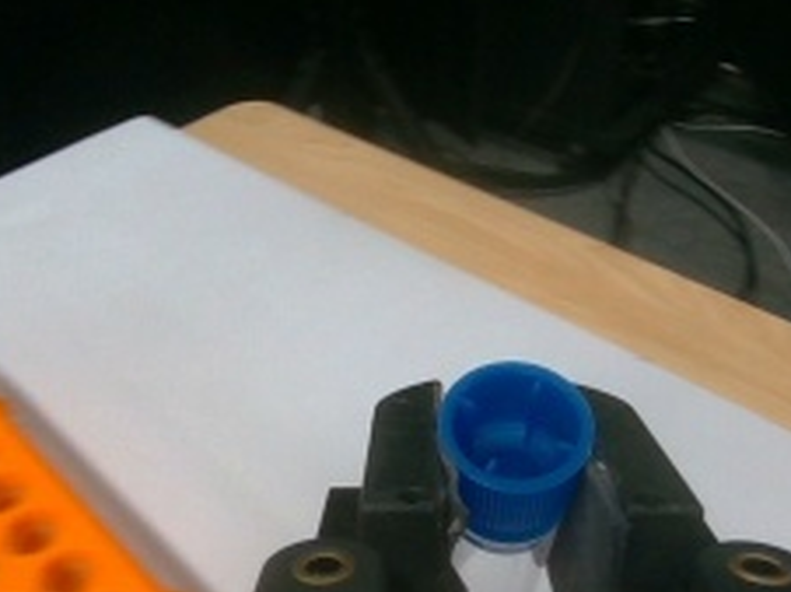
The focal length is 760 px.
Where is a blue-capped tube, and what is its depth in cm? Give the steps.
Location: (516, 450)
Opposite edges: (518, 362), (518, 551)
Apparent size = 551 - 362 = 189 px
Actual size: about 2.3 cm
Distance = focal length * actual size / apparent size = 760 * 2.3 / 189 = 9.2 cm
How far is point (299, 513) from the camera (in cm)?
30.4
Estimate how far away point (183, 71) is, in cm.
135.7
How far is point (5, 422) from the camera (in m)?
0.273
